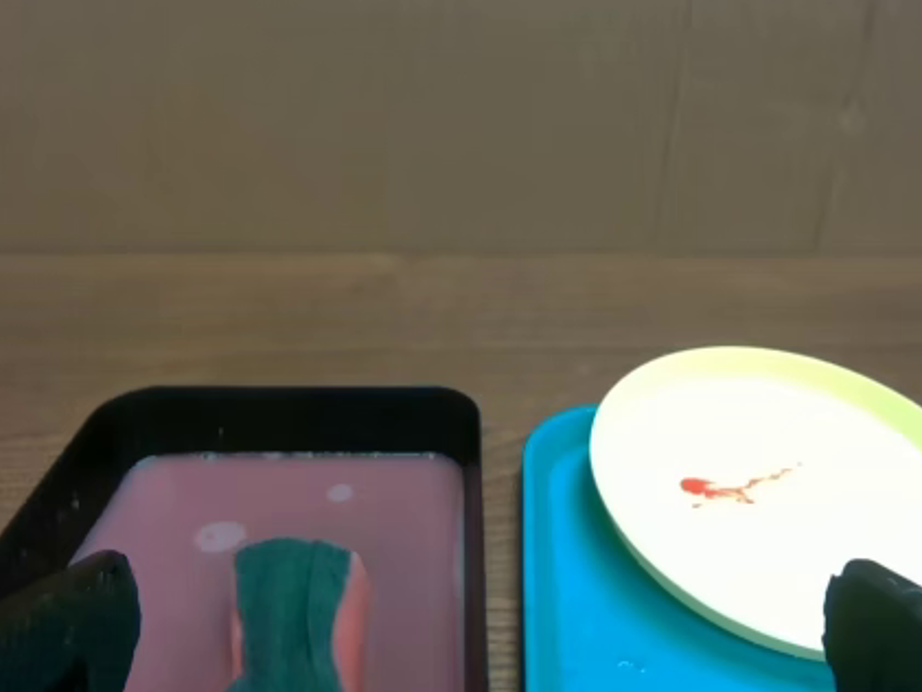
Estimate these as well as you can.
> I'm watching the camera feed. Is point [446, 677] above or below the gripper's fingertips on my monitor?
Point [446, 677] appears below the gripper's fingertips in the image.
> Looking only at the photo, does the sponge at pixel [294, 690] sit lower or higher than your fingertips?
The sponge at pixel [294, 690] is lower in the photo.
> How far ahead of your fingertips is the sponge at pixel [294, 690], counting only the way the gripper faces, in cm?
That'd be 8.5 cm.
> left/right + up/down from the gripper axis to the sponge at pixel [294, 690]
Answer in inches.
Go 2.4 in left and 5.1 in down.
